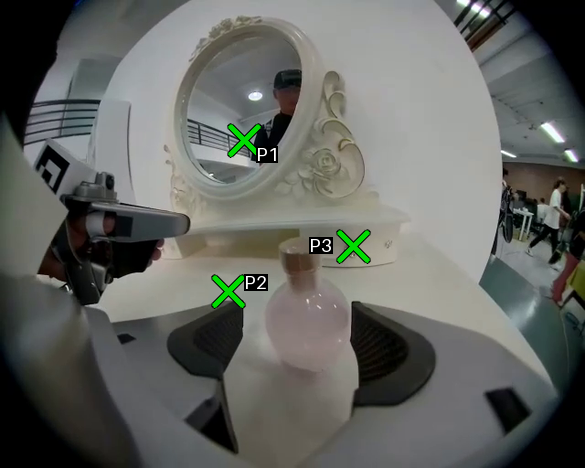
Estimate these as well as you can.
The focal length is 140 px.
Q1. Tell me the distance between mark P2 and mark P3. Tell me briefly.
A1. 22.2 cm or so.

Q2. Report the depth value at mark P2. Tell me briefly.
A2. Mark P2 sits about 21.9 cm away.

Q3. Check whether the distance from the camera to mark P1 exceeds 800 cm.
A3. no

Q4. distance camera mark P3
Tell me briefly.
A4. It's 20.9 cm away.

